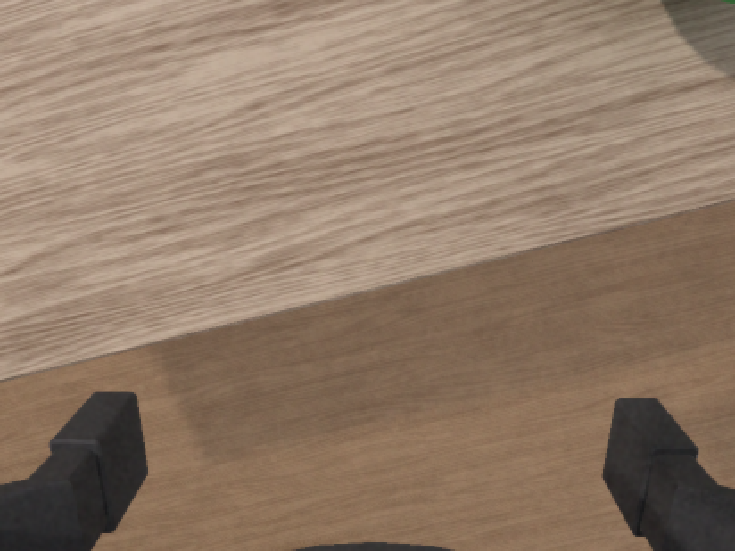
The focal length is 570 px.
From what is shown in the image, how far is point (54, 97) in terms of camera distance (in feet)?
0.616

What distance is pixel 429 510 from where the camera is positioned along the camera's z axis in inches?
54.01

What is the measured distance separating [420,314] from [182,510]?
75.6 centimetres

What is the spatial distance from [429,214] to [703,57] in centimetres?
10.1

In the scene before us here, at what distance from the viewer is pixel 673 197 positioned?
0.195 meters

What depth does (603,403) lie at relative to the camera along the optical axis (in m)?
1.256

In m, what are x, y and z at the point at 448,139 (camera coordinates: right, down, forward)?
(0.027, -0.045, 0.190)

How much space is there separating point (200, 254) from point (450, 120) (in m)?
0.099

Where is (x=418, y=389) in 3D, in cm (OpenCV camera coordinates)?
(11.4, 25.1, 125.0)

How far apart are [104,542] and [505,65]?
1.589m

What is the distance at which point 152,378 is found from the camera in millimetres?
1251

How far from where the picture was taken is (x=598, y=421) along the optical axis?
50.11 inches

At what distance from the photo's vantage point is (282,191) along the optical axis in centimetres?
19.7

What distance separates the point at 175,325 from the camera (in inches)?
8.52

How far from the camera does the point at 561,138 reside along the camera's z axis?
0.619ft

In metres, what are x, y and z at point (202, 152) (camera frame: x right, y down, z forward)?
(-0.055, -0.041, 0.193)

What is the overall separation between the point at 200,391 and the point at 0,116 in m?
1.139
